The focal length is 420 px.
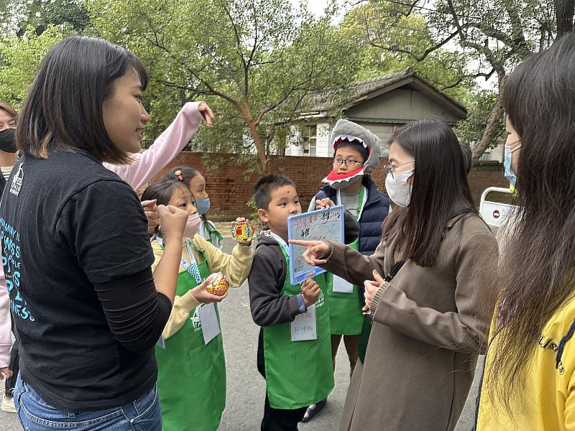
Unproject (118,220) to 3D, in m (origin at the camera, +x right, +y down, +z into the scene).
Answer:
(-0.42, 0.01, 1.05)

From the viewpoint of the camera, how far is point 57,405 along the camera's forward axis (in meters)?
1.17

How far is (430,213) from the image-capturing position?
1673 millimetres

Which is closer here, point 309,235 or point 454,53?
point 309,235

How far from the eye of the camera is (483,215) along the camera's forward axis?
5.54 meters

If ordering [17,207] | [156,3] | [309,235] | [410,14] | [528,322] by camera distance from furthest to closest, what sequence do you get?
[410,14] > [156,3] > [309,235] > [17,207] > [528,322]

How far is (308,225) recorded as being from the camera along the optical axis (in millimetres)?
2305

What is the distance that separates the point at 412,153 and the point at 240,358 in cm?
278

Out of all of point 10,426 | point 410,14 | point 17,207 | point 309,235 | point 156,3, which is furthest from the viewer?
point 410,14

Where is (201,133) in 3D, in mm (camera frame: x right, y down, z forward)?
(-2279, -2184, 11125)

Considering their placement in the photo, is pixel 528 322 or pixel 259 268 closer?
pixel 528 322

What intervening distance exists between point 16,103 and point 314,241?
16.8 meters

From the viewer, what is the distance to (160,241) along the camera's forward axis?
7.27 feet

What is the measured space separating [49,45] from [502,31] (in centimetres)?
1233

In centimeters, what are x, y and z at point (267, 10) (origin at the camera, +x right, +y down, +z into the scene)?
(-43, -434, 886)

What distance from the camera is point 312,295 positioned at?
2221 millimetres

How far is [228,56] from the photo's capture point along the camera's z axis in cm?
921

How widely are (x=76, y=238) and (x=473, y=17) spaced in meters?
11.4

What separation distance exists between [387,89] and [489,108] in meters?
3.38

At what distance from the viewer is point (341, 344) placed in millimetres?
4250

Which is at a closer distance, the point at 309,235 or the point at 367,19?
the point at 309,235

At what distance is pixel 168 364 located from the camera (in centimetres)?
209

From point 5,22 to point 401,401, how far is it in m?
29.4
